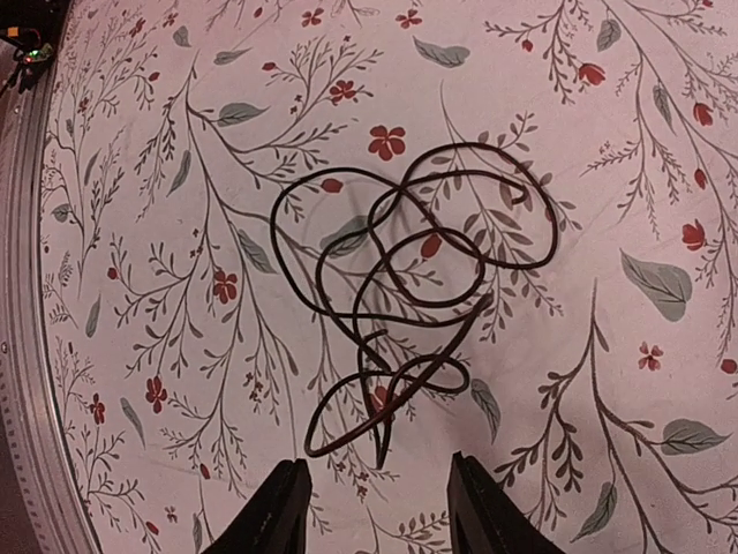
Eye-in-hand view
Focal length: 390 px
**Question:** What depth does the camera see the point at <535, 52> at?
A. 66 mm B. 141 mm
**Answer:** B

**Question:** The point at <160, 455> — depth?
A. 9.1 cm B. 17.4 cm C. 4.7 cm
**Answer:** B

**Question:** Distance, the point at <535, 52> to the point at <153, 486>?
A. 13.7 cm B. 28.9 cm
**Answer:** B

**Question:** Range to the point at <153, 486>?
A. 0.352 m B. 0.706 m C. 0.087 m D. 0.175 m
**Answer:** D

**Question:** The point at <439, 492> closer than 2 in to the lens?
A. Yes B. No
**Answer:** B

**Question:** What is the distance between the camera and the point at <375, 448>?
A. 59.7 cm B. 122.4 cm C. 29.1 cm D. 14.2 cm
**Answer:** D

